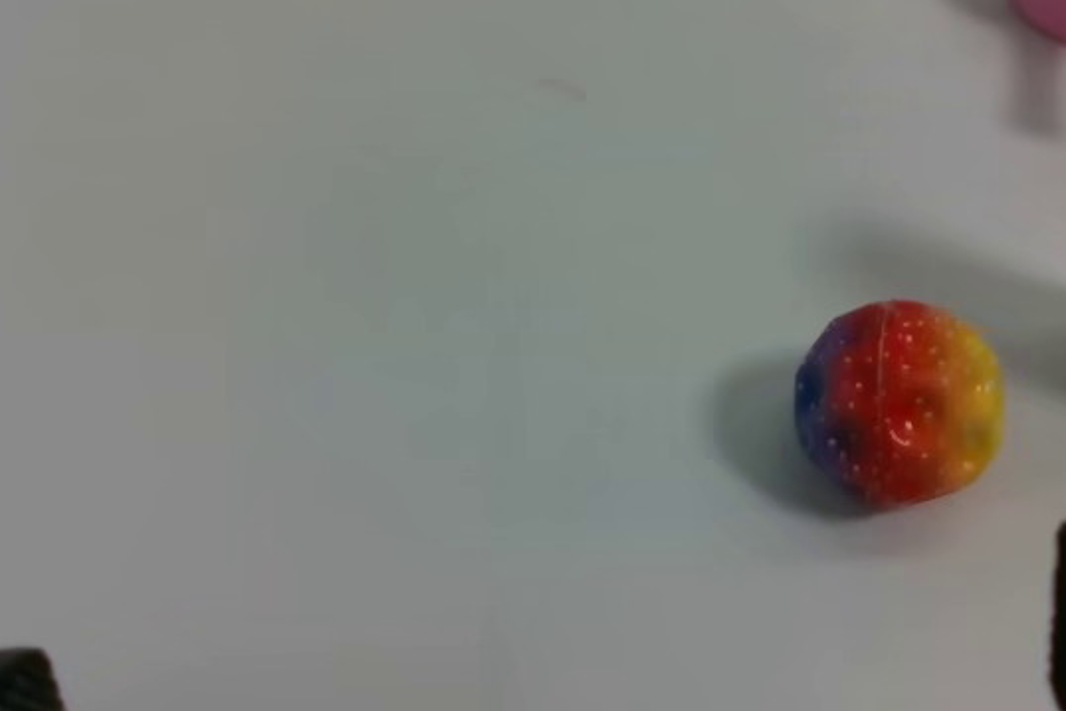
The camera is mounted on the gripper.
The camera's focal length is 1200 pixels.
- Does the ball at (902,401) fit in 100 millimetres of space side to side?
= Yep
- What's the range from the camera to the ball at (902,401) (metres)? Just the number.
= 0.370
